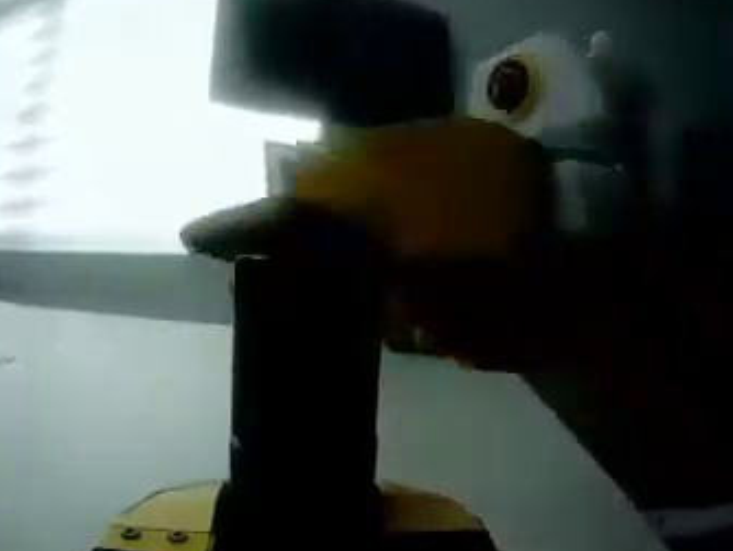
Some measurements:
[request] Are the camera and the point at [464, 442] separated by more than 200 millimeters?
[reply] Yes
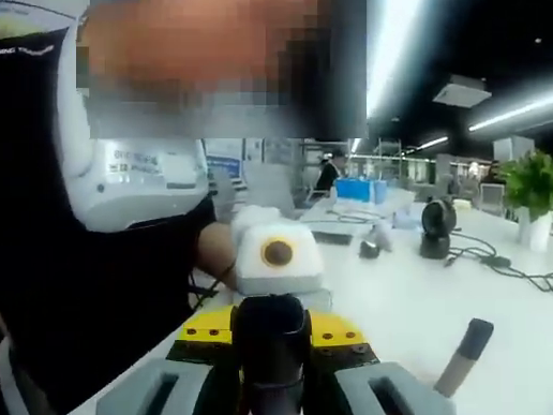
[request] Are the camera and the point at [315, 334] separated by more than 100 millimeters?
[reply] No
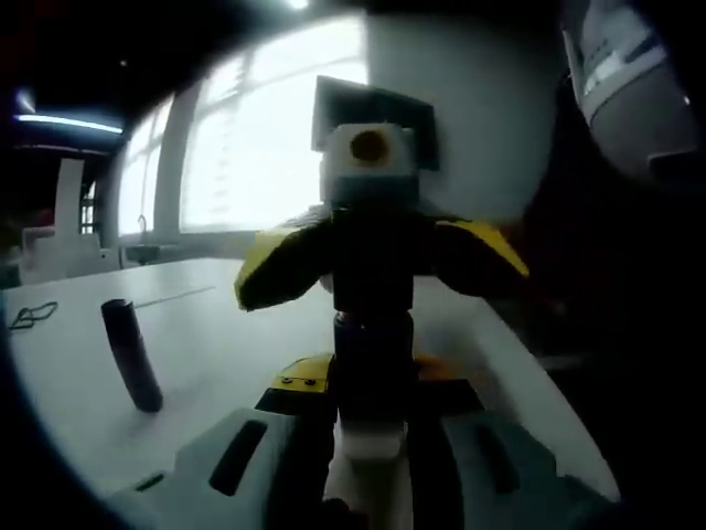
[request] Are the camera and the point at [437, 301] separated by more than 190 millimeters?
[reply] Yes
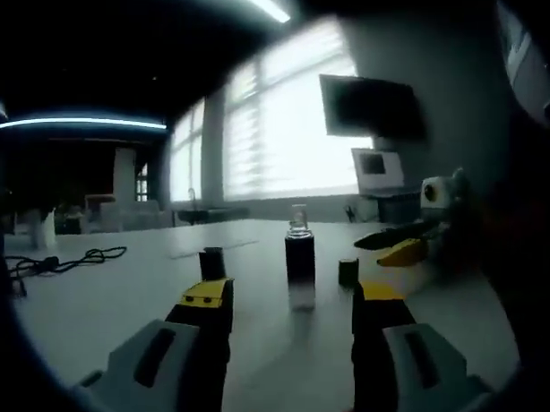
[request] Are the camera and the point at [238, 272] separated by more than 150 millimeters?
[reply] Yes
